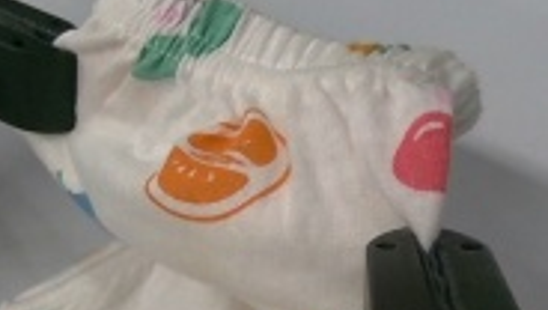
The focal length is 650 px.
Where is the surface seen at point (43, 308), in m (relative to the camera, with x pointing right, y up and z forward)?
(-0.073, -0.050, 0.214)

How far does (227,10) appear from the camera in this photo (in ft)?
0.511

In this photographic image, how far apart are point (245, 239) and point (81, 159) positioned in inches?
2.30

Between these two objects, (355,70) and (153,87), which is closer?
(355,70)

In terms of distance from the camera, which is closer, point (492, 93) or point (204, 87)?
point (204, 87)

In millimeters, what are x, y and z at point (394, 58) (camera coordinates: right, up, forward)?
(24, 19, 128)

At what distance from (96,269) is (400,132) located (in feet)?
0.436

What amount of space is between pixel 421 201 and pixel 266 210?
3.3 cm

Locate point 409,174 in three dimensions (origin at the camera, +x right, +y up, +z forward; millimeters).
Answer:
(24, -3, 115)

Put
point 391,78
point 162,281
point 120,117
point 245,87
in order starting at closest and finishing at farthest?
point 391,78, point 245,87, point 120,117, point 162,281

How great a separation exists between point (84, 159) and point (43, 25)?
0.034m

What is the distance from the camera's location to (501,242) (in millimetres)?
171

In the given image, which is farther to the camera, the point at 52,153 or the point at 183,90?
the point at 52,153

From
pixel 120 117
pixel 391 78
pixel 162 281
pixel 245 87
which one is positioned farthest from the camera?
pixel 162 281

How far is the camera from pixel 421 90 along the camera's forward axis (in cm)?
11.8

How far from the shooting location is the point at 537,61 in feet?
0.694

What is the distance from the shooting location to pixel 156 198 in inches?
5.96

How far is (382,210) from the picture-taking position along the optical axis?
120 millimetres

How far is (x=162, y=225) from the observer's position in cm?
15.3

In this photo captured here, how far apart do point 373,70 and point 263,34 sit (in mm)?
35

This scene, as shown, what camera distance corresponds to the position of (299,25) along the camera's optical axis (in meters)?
0.276

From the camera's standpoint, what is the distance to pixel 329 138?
128 millimetres

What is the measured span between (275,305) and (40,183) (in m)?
0.155
